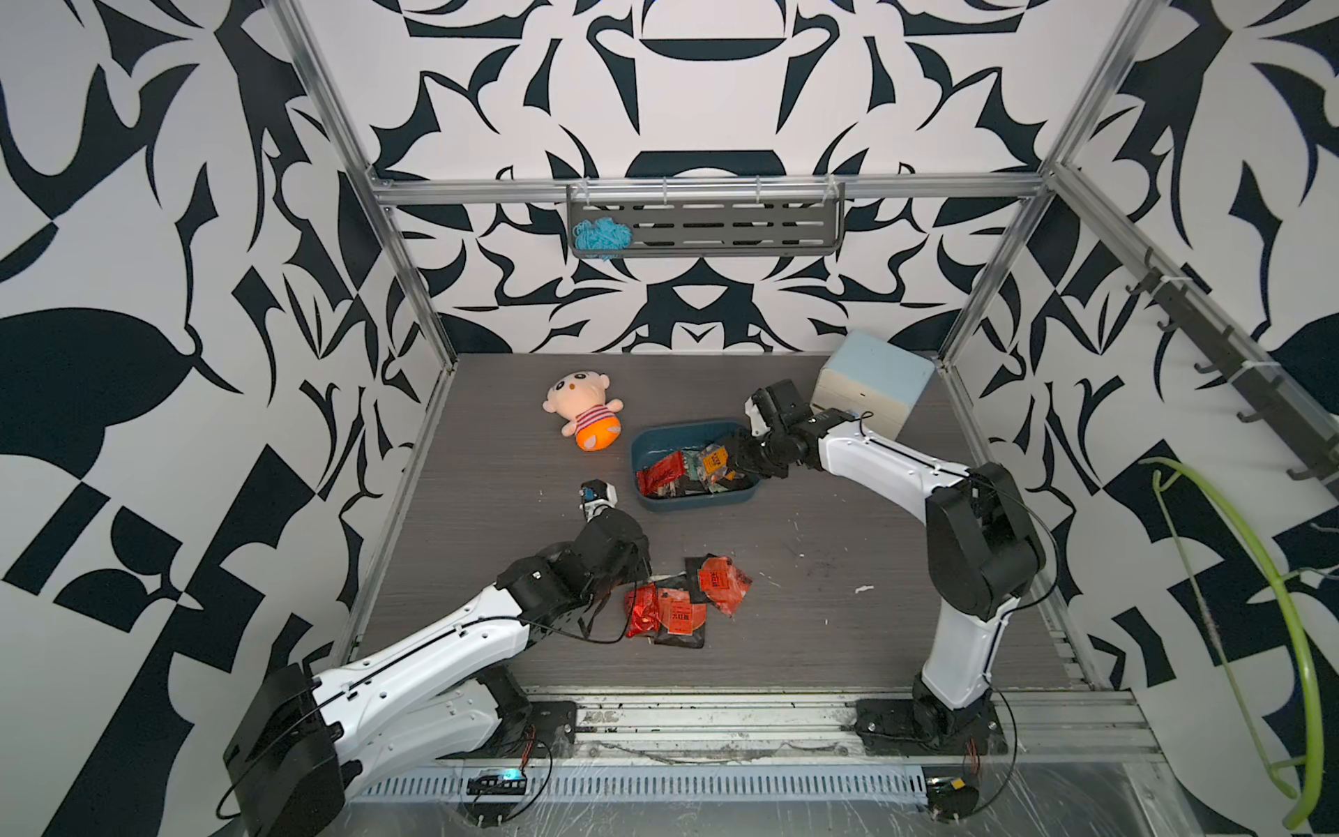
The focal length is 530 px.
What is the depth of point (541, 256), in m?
1.065
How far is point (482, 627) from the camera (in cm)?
51.4
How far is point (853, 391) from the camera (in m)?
1.009
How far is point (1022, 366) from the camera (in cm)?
101.6
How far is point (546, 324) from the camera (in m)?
1.202
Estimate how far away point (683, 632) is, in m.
0.829
